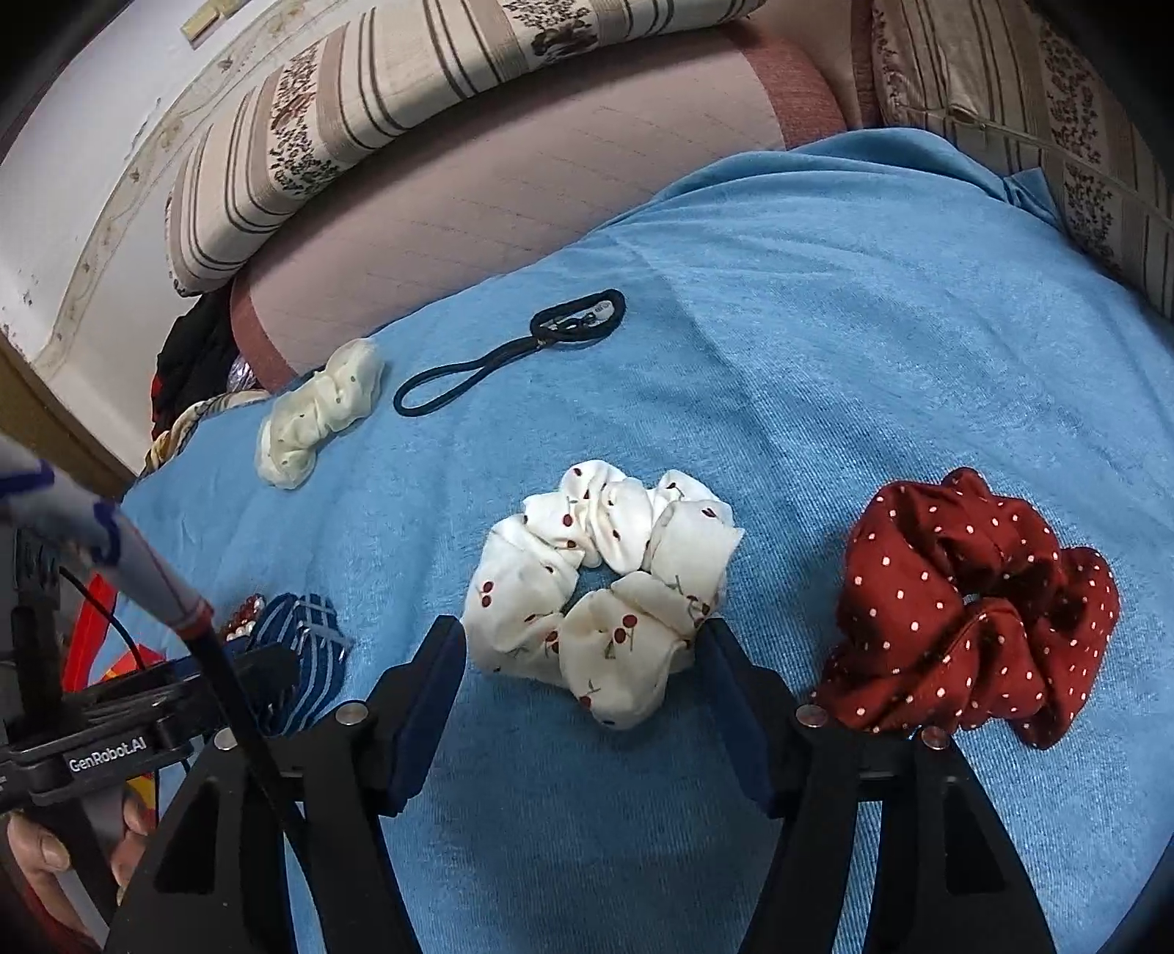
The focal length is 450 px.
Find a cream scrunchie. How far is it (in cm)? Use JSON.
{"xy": [670, 538], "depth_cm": 11.9}
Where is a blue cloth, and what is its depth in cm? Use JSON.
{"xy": [850, 312], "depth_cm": 16.6}
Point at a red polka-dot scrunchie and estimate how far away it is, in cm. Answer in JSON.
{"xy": [943, 561], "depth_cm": 7.5}
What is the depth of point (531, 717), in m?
0.14
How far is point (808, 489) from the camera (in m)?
0.14
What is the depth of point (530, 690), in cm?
14.3
